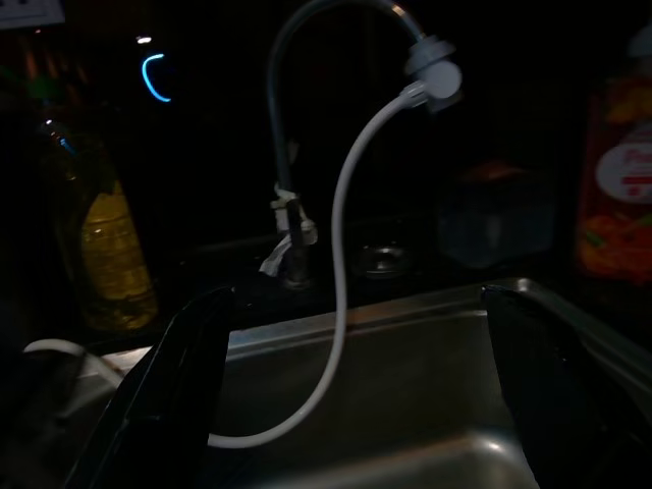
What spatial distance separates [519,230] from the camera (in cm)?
48.1

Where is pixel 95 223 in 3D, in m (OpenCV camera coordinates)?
(-0.234, -0.012, 0.421)

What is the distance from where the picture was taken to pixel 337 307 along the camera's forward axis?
0.43m

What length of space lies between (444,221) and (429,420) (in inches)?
9.29

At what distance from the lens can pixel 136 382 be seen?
6.9 cm

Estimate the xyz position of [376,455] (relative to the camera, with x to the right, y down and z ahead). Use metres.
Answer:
(0.061, 0.258, 0.480)

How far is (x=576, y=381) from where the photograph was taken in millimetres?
70

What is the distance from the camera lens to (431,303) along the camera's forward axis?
18.19 inches

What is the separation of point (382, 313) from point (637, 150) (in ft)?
0.93

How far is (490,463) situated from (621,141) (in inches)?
14.23

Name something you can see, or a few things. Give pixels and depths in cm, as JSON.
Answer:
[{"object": "faucet", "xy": [278, 132], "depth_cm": 41.7}]

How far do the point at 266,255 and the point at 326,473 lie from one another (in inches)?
10.34

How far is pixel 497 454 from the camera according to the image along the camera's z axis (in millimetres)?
459

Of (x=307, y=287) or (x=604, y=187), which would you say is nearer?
(x=604, y=187)

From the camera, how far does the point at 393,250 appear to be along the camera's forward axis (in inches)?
20.17

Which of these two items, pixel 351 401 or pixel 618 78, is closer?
pixel 618 78

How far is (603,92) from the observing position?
37.1cm
